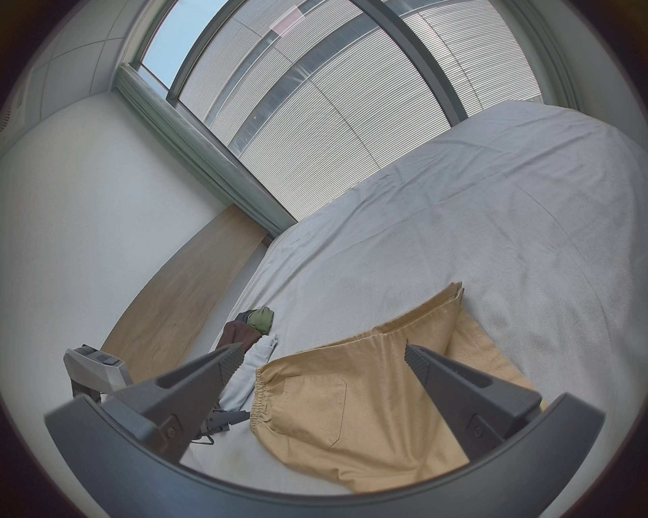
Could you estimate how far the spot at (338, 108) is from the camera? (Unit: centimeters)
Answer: ~85.7 cm.
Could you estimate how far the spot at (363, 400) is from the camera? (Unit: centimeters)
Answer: ~21.9 cm.
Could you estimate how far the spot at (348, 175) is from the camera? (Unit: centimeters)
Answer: ~113.5 cm.
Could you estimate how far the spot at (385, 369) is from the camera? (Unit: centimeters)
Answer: ~21.9 cm.
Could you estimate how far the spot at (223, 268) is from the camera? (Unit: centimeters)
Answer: ~107.5 cm.
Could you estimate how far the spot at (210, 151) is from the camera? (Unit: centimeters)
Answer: ~100.8 cm.
